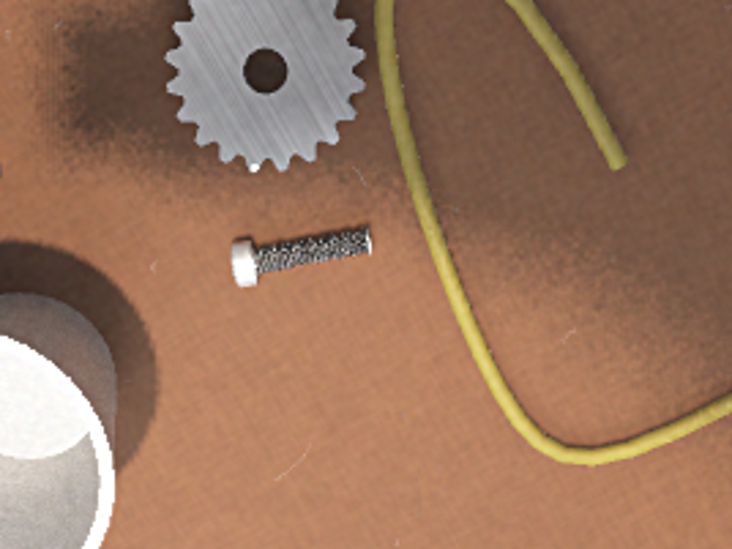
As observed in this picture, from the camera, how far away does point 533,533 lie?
39.6cm

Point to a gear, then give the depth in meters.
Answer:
(225, 77), 0.353 meters

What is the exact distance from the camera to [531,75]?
1.204 ft

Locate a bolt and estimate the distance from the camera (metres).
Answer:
(293, 255), 0.367 metres

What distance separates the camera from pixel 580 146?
1.219ft

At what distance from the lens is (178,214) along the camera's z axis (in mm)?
372

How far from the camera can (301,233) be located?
1.228ft

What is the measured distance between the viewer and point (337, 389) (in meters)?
0.384
